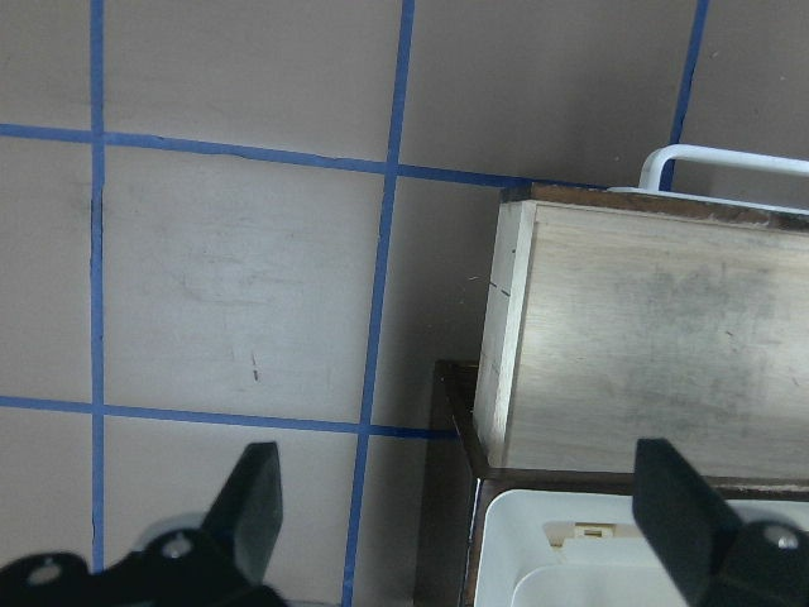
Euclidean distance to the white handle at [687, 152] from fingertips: 0.28 m.
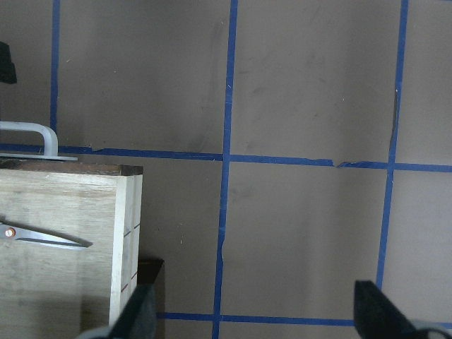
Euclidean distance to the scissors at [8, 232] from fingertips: 0.30 m.
